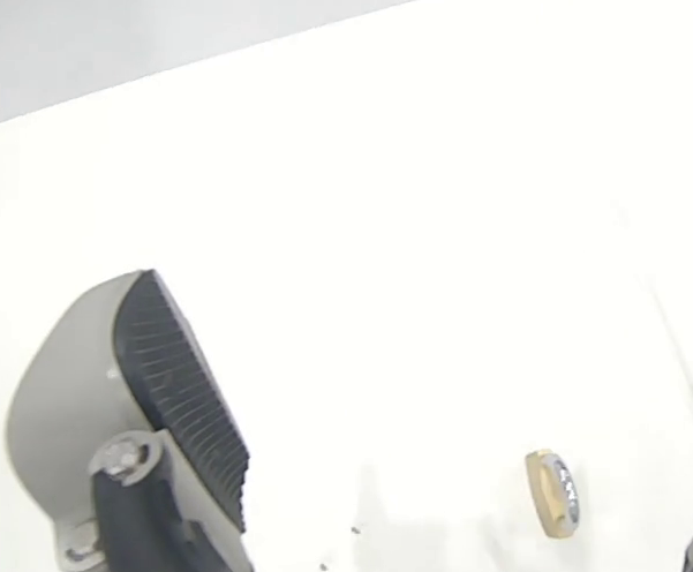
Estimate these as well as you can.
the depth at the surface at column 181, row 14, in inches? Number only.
59.3

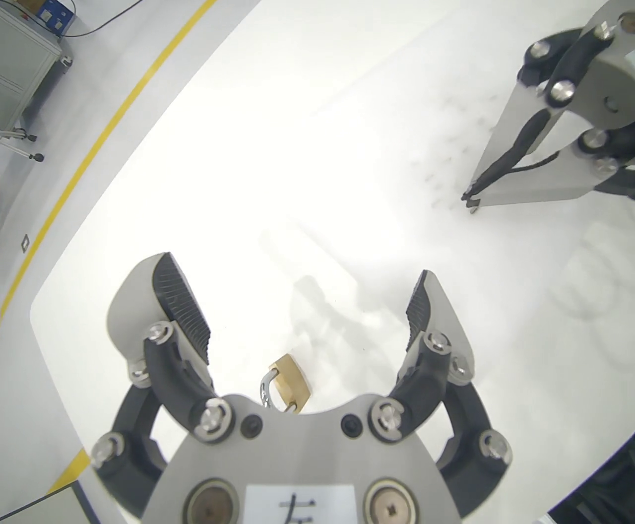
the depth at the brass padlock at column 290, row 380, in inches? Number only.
8.1

